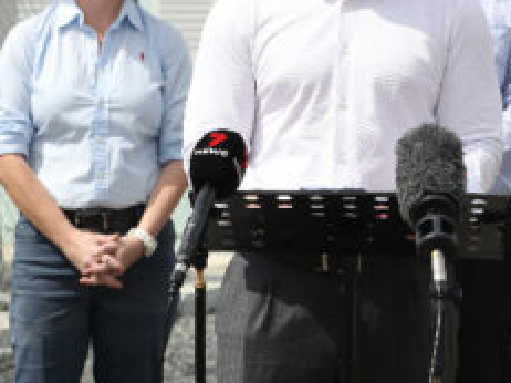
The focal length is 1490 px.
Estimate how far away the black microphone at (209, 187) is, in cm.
256.8
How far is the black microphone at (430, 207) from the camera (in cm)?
240.0
